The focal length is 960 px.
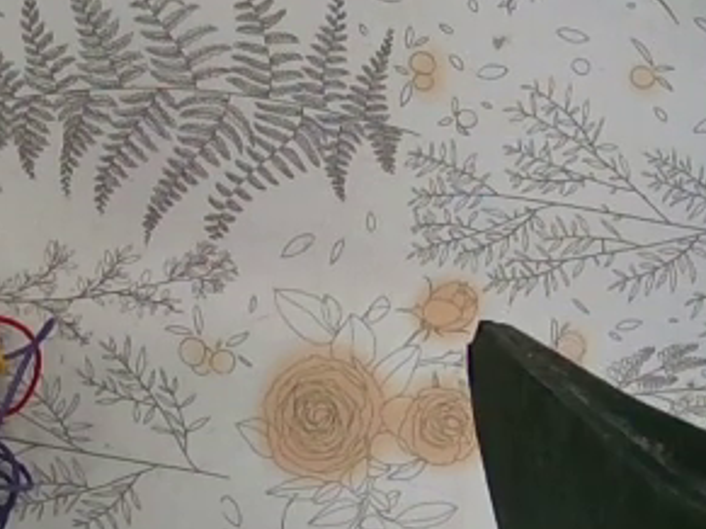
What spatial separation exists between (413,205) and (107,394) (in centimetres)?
12.1

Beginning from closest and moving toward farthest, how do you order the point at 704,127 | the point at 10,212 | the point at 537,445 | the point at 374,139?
the point at 537,445 → the point at 10,212 → the point at 374,139 → the point at 704,127

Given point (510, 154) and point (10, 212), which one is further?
point (510, 154)

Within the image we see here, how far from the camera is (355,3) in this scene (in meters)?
0.33

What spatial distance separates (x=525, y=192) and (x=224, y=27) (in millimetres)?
117

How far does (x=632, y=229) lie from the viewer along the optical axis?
344 mm

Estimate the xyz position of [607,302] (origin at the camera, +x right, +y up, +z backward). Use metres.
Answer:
(0.087, -0.013, -0.342)

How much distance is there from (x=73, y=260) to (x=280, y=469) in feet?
0.32

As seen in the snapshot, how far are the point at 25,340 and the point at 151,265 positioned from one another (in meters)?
0.05

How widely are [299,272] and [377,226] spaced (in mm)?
31

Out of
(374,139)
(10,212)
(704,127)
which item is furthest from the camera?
(704,127)

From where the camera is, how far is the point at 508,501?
137 millimetres

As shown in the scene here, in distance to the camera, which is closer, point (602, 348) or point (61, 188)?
point (61, 188)

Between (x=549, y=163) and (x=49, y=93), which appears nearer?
(x=49, y=93)

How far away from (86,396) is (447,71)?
164 millimetres

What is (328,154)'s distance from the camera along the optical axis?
0.32m

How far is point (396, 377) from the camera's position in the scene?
328 millimetres

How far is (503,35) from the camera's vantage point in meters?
0.34

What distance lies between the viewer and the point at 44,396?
30.5 cm

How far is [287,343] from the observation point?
32.1 centimetres

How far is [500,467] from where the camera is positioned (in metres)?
0.14

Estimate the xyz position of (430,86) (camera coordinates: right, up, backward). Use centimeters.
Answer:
(2.6, 6.1, -33.1)

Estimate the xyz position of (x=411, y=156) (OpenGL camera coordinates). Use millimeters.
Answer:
(19, 37, -329)
